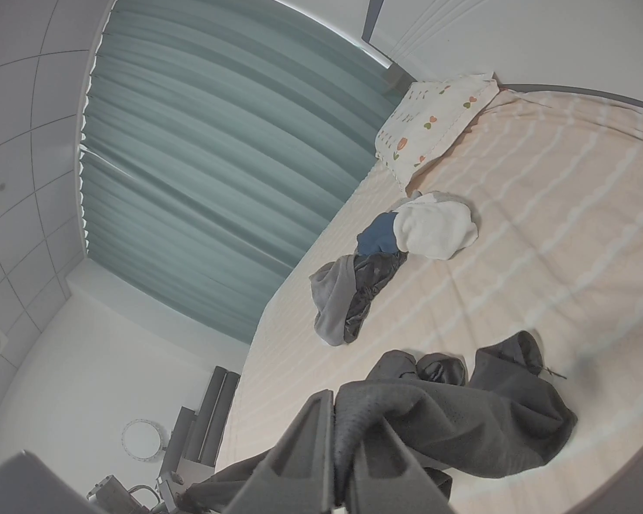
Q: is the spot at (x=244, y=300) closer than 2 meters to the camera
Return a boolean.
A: false
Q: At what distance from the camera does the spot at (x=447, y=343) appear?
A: Roughly 0.30 meters from the viewpoint.
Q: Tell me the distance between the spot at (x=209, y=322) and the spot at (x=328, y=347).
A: My estimate is 2.77 meters.
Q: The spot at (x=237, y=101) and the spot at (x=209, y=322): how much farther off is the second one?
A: 1.49 meters, approximately.
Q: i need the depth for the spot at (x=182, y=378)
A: 2.42 meters from the camera.
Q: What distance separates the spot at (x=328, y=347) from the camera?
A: It's about 0.62 meters away.
